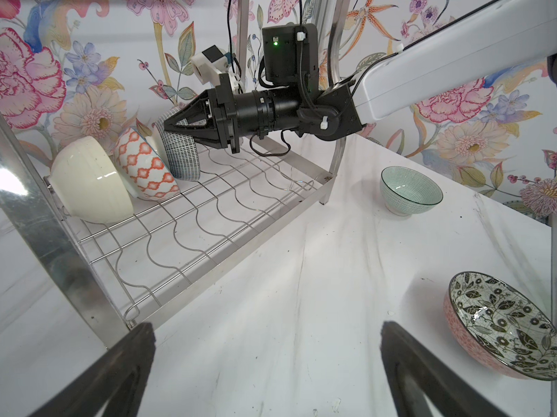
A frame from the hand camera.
Reading the photo left to right like a line of English text, do you come to the lattice bowl at (147, 166) before or after the photo's centre?
A. after
B. before
B
If you faced the camera, which of your ears, right or left, would be nearer to the cream bowl at (92, 185)?
A. right
B. left
A
